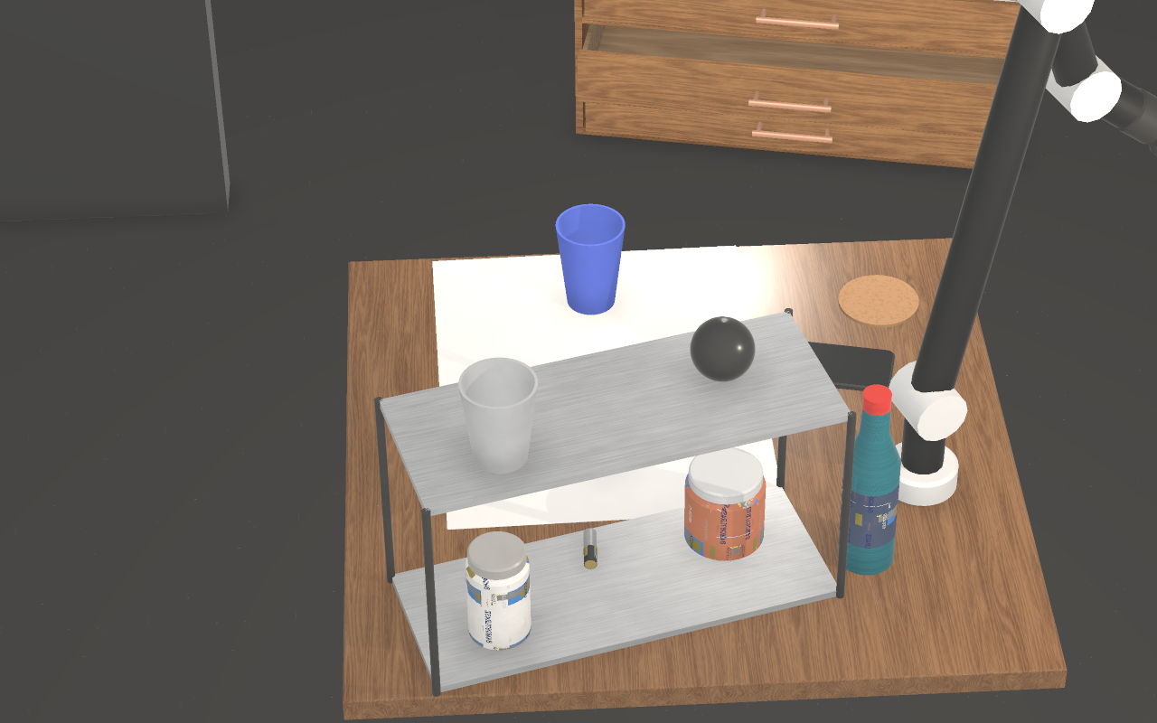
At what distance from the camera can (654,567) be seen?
3.14m

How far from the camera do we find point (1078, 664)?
4.14 meters

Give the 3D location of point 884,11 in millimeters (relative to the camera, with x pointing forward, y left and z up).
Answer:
(4867, -510, 584)

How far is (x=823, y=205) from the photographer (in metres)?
4.98

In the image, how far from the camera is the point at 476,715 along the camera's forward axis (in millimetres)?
4076

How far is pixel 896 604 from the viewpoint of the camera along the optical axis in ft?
10.19

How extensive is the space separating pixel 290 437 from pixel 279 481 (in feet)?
0.33

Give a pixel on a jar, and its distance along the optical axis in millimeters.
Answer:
[725,504], 3092 millimeters

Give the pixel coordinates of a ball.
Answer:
(722,349)

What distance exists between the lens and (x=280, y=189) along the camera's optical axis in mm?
5028

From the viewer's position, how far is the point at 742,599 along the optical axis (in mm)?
3100

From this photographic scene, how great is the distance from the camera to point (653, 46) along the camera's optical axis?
511.9 cm

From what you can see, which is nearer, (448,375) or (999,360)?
(448,375)

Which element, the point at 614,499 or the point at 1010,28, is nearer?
the point at 614,499

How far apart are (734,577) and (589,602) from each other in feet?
0.52

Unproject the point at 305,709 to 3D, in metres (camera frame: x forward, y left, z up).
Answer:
(4.087, 0.381, -0.488)

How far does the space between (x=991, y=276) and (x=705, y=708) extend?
3.588 ft

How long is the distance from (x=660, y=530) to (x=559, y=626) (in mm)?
183
